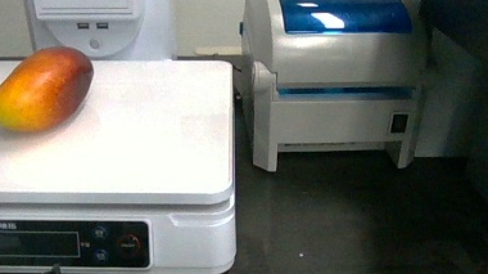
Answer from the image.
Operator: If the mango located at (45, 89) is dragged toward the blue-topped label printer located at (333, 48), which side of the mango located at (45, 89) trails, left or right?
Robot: Left
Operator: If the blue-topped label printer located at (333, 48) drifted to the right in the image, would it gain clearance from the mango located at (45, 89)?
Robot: Yes
